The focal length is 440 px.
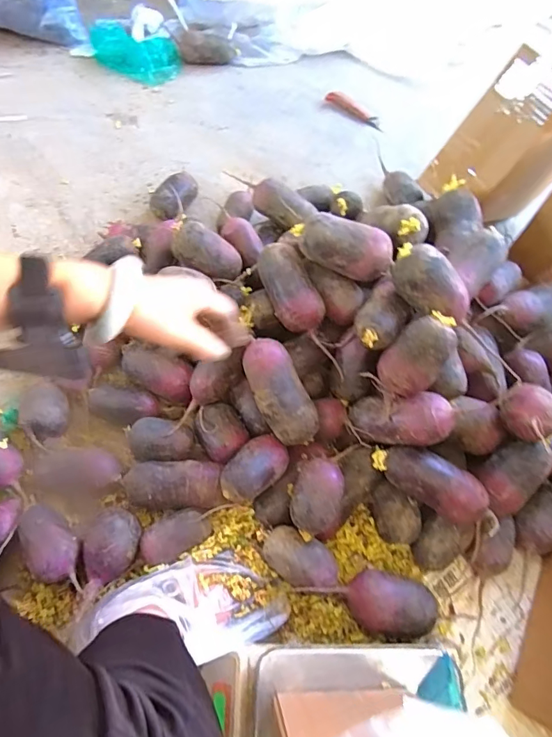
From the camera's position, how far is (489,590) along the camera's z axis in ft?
2.046

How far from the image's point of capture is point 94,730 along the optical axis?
209 mm

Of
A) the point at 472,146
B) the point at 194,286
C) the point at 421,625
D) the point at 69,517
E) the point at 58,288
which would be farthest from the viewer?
the point at 472,146

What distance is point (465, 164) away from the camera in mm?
759

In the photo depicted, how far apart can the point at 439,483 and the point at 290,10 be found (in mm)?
1173

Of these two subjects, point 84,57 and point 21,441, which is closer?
point 21,441

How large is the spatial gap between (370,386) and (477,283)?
8.01 inches

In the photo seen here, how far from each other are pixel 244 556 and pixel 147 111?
0.983 metres

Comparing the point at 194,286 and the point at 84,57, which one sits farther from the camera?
the point at 84,57

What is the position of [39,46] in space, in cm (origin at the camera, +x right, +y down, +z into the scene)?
(-59.8, -81.2, 106.5)

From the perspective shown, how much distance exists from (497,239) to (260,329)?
35.5 centimetres

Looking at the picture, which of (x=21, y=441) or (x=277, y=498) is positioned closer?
(x=277, y=498)

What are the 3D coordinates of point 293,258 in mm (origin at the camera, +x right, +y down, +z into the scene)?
(25, -154, 605)

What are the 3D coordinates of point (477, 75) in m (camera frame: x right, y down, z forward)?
(0.532, -0.772, 1.139)

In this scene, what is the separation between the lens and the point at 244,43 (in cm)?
108.0

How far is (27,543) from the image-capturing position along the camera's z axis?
54.7 cm

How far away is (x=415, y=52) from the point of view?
1097 millimetres

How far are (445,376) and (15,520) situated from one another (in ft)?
1.923

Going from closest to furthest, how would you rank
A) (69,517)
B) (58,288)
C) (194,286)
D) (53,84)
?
(58,288), (194,286), (69,517), (53,84)

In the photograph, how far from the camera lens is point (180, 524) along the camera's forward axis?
569 mm

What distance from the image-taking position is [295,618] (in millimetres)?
579

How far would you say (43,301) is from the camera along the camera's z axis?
308mm

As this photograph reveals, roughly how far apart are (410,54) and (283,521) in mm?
1170
